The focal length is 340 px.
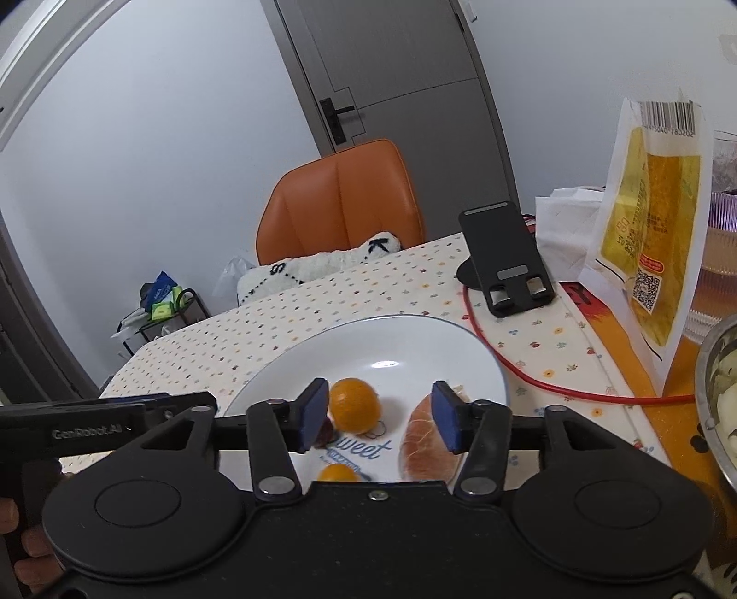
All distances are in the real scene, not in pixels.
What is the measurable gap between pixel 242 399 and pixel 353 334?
109mm

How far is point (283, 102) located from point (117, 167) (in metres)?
1.09

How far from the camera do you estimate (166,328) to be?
1720 mm

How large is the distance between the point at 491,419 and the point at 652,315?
0.17m

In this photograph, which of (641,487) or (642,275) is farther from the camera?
(642,275)

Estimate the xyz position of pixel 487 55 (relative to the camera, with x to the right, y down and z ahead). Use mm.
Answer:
(488, -1130, 1201)

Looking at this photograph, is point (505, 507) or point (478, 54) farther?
point (478, 54)

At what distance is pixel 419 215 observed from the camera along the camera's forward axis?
0.65 m

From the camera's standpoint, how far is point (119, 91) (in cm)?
124.1

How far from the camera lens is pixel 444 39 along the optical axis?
4.119ft

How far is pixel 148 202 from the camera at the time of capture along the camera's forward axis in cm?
159.4

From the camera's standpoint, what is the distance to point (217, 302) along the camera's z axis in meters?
1.91

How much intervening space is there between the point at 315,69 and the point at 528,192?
1.17m

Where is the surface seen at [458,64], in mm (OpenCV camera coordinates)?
(376, -1144, 1321)

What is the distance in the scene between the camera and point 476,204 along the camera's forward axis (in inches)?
66.00

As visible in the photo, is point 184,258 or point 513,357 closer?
point 513,357

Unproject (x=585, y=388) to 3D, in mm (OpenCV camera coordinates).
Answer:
(136, 55, 194)

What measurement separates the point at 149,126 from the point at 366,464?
79.73 inches

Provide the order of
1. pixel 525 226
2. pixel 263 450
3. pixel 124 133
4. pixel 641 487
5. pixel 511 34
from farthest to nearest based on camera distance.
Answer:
pixel 124 133 > pixel 511 34 > pixel 525 226 > pixel 263 450 > pixel 641 487

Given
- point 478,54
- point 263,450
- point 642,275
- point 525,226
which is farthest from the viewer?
point 478,54

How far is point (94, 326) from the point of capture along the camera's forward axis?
1982mm

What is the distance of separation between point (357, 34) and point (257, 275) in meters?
1.27

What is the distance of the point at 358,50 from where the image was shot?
50.65 inches
